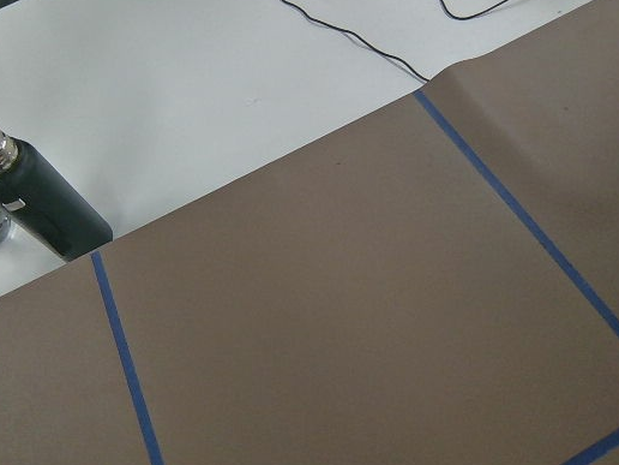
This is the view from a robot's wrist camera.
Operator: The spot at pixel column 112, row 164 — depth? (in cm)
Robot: Roughly 80.1 cm.
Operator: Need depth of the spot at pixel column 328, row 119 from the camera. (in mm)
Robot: Roughly 774 mm.
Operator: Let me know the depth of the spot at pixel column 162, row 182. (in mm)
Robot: Roughly 770 mm.
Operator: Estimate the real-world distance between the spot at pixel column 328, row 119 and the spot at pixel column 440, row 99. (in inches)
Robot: Roughly 7.6 in.
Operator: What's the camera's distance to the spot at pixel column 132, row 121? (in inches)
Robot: Roughly 32.9 in.
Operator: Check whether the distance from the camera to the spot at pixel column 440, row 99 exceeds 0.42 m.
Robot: Yes.
